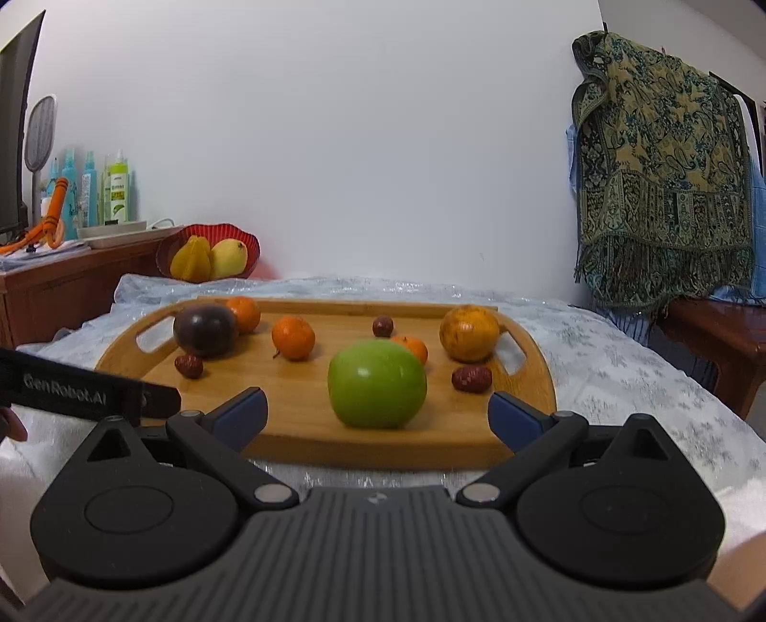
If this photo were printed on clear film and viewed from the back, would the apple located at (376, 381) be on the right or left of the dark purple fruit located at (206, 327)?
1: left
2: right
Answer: 1
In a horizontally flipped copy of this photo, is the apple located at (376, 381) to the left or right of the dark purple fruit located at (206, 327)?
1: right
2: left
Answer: 2
